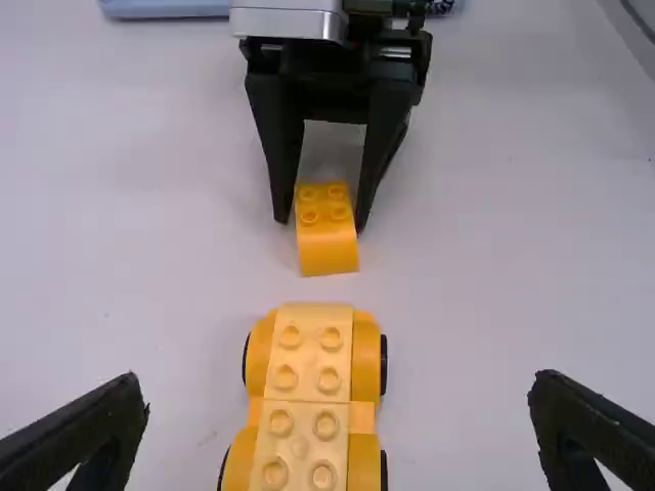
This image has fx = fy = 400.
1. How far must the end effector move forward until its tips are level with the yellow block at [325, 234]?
12.4 cm along the approach axis.
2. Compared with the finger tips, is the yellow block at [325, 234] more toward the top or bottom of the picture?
The yellow block at [325, 234] is nearer the top of the picture than the finger tips.
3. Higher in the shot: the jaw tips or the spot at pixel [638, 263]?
The spot at pixel [638, 263] is higher in the shot.
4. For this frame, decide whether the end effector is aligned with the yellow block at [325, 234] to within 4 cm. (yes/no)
yes
